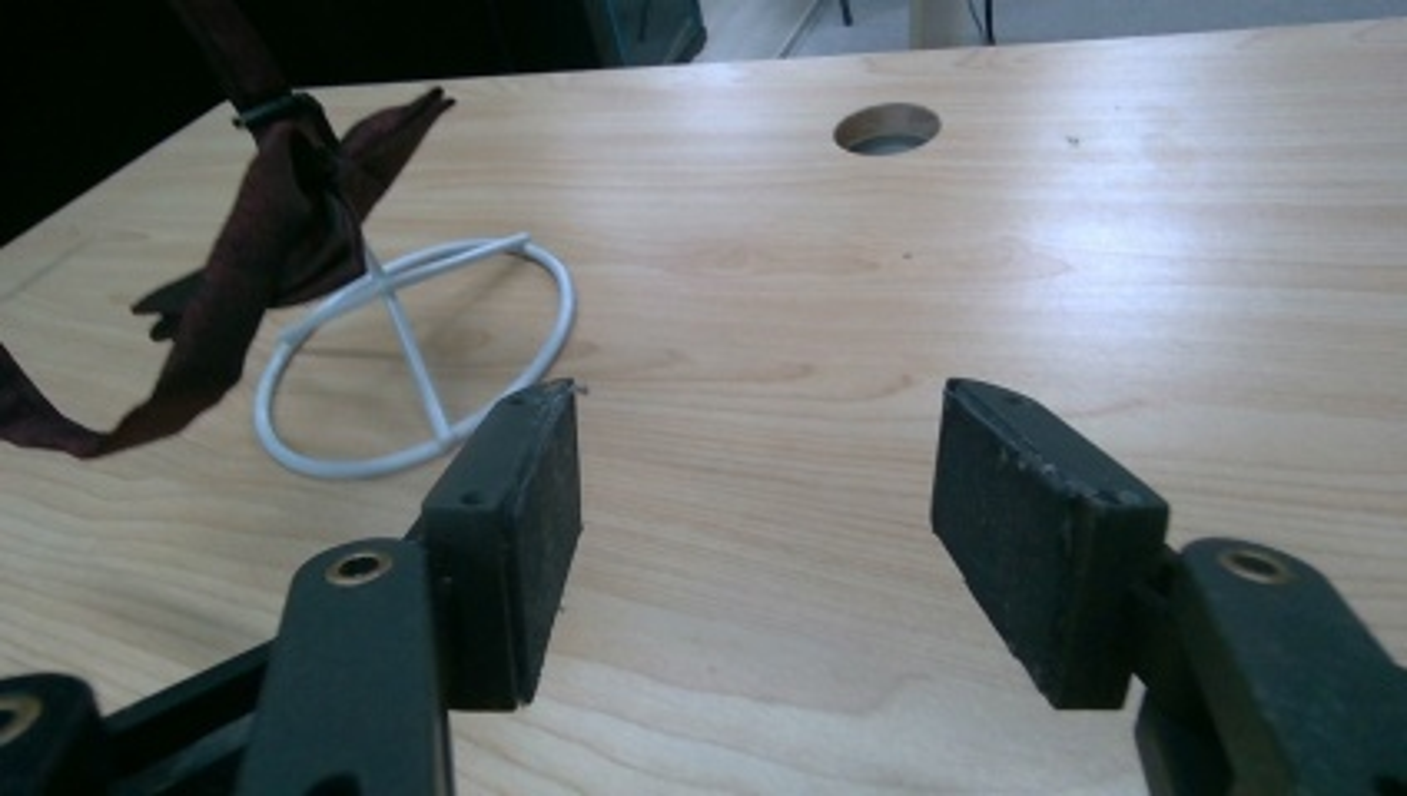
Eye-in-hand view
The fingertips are 3.5 inches off the table.
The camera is 6.9 inches above the table.
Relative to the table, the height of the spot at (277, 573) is 0.0 inches.
